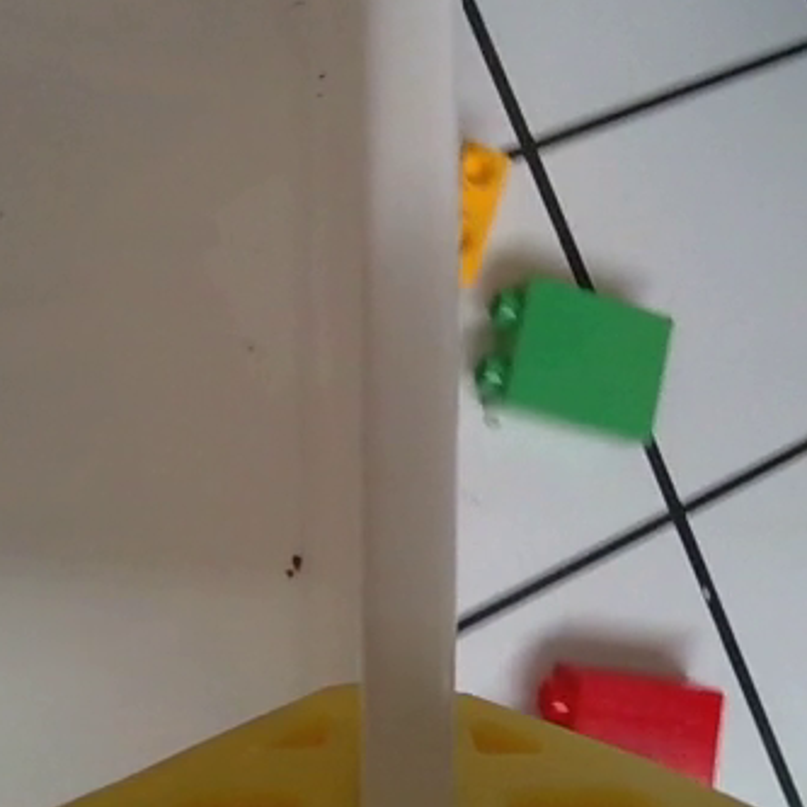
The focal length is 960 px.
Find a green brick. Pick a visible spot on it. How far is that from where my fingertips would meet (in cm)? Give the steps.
Where the fingertips would meet: at (395, 739), depth: about 9.4 cm
Green brick: at (575, 355), depth: about 22.3 cm
Ahead = object depth - fingertip depth = 22.3 - 9.4 = 12.9 cm
Right of the fingertips: about 4.4 cm
Down from the fingertips: about -4.2 cm
Distance = sqrt(ahead^2 + right^2 + down^2) = sqrt(12.9^2 + 4.4^2 + (-4.2)^2) = 14.3 cm
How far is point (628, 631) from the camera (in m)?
0.239
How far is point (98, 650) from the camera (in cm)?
20.5
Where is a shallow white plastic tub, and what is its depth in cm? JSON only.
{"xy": [32, 132], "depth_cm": 20.9}
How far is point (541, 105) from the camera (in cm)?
24.2
